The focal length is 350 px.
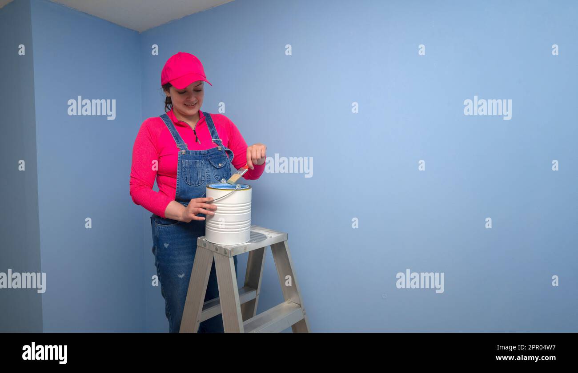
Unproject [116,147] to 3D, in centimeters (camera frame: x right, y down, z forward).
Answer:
(-107, -24, 215)

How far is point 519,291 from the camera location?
1.42 m

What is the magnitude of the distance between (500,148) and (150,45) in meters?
2.05

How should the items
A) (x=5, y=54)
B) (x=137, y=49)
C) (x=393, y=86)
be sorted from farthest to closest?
(x=137, y=49)
(x=5, y=54)
(x=393, y=86)

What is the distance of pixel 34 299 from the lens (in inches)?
71.5

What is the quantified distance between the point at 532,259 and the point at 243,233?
45.6 inches

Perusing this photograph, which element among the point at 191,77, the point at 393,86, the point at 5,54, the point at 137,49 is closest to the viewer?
the point at 191,77

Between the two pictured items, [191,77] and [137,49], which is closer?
[191,77]

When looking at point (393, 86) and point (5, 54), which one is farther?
point (5, 54)

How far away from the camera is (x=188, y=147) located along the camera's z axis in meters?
1.37

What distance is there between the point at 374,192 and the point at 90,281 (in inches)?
66.1

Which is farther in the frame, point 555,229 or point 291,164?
point 291,164

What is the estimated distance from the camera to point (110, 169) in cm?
212

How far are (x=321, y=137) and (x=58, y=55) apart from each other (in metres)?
1.45

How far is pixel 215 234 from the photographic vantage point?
46.9 inches

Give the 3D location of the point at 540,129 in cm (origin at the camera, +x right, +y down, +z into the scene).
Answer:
(98, -22, 135)

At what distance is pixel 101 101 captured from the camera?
2.04 metres

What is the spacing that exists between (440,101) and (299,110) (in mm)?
647

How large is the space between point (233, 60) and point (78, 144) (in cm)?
98

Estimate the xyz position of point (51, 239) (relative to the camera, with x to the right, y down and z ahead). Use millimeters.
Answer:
(-1242, 278, 1822)

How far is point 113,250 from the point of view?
2139 mm

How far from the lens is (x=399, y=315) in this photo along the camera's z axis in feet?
5.25
